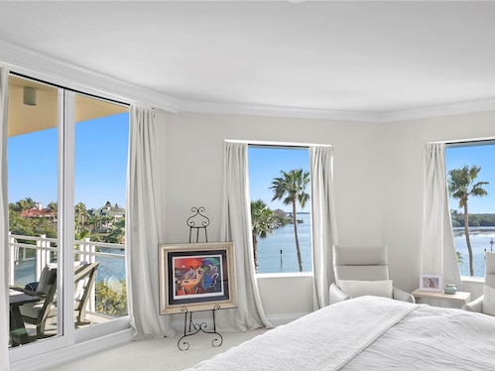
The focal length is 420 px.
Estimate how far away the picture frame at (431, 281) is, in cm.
481.6
